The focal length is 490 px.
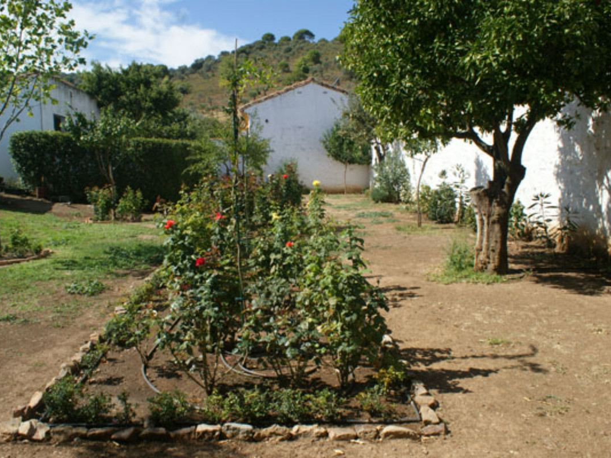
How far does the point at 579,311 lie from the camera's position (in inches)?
223

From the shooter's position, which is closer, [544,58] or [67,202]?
[544,58]

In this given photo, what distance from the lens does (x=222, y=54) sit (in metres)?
63.2

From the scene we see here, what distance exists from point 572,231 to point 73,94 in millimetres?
22369

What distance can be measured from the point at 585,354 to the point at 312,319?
2.64m

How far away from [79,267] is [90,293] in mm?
1511

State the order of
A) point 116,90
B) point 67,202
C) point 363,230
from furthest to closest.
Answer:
point 116,90
point 67,202
point 363,230

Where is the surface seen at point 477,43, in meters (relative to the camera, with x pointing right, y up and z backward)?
(1.97, 2.12, -5.67)

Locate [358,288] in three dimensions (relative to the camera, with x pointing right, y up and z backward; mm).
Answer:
(381, -425, -3534)

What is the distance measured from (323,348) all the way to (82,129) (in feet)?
46.5

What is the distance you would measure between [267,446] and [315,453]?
0.31 m

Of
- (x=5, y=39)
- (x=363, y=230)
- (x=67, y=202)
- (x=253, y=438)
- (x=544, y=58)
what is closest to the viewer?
(x=253, y=438)

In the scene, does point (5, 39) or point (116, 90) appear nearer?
point (5, 39)

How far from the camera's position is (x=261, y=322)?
398 cm

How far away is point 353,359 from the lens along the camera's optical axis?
140 inches

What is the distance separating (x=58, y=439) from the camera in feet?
10.2

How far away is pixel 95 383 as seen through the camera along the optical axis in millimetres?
3917

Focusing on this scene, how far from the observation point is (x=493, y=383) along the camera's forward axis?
3910 millimetres

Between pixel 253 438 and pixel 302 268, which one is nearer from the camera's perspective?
pixel 253 438

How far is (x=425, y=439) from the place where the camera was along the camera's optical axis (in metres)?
3.14

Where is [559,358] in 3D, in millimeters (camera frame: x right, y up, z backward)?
(2249, -1143, -4399)

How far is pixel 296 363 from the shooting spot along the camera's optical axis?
4.14m

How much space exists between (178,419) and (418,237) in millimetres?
8652
